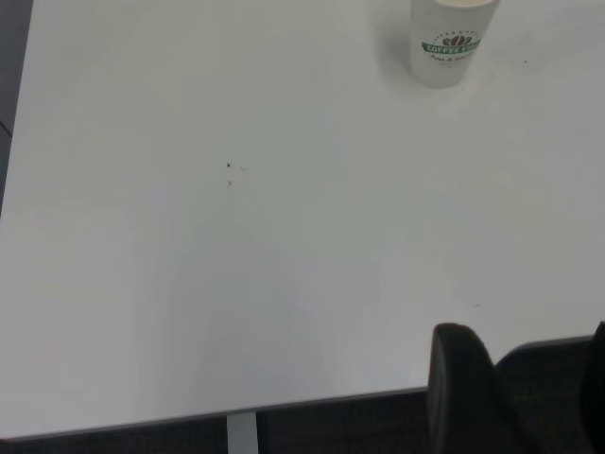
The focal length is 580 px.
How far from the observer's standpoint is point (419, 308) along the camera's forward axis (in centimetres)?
49.2

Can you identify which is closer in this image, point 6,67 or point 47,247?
point 47,247

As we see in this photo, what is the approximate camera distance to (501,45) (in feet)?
2.02

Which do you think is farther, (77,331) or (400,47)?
(400,47)

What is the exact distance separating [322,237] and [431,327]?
0.12 m

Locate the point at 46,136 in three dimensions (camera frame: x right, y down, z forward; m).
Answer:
(-0.264, -0.098, 0.589)

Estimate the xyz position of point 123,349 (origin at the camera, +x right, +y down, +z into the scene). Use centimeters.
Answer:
(-15.5, 9.7, 48.8)

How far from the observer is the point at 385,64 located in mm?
612

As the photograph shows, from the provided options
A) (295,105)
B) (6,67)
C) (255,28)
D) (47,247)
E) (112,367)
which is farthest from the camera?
(6,67)

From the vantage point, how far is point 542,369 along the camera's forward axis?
129.9 cm

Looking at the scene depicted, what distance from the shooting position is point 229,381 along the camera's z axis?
472mm

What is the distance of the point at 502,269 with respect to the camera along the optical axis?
50.5cm

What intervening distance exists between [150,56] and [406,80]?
0.28 m

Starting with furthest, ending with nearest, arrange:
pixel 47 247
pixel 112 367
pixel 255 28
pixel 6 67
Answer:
pixel 6 67 → pixel 255 28 → pixel 47 247 → pixel 112 367

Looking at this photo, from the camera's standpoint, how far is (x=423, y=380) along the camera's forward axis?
464mm

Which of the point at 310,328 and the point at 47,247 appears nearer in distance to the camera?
the point at 310,328

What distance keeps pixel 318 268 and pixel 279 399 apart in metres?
0.12

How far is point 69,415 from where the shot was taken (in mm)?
466

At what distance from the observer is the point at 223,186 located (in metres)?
0.56

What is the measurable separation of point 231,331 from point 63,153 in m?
0.26

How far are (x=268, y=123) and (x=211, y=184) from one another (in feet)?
0.29

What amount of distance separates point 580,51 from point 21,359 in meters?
0.61

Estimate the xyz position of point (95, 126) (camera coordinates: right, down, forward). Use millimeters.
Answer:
(-216, -109, 592)
